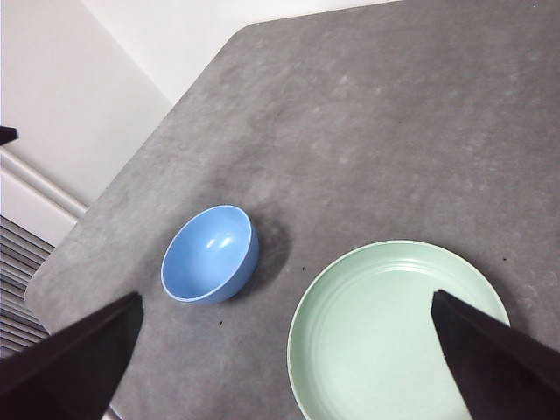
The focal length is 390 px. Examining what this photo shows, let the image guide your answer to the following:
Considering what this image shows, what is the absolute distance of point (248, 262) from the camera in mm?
463

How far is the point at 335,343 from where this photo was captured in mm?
394

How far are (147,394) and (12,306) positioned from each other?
113.5cm

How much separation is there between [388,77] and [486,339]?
0.56 meters

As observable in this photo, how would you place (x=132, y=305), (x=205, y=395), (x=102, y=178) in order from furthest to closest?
(x=102, y=178) → (x=205, y=395) → (x=132, y=305)

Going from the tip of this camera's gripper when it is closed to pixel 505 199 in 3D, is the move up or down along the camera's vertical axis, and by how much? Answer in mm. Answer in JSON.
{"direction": "up", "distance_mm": 39}

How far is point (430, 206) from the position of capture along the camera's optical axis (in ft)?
1.43

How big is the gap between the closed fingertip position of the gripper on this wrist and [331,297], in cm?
30.4

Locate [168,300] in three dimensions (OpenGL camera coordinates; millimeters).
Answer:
(-165, -128, -551)

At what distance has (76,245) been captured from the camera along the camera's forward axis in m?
0.75

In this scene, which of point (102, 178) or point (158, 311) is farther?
point (102, 178)

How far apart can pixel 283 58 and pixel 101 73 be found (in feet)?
2.77

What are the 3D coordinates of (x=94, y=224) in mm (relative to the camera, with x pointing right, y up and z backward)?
(-369, -30, -762)

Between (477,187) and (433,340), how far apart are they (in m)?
0.17

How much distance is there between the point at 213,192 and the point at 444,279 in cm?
39.1

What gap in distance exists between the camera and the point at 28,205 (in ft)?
4.22

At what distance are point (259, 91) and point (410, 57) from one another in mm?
288

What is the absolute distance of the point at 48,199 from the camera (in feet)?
4.35

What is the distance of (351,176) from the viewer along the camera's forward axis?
516mm

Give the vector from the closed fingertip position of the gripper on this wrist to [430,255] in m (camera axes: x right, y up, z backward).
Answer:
(0.138, -0.015, -0.262)

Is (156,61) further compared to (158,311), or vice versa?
(156,61)

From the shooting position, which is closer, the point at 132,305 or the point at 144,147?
the point at 132,305

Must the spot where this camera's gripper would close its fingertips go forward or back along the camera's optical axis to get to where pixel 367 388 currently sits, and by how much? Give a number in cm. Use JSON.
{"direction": "forward", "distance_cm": 23.5}

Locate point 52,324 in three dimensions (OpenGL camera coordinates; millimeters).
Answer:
(-380, -187, -643)

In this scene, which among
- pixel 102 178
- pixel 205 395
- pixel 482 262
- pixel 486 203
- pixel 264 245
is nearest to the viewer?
pixel 482 262

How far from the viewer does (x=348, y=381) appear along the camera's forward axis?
36.8 centimetres

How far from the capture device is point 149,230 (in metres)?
0.67
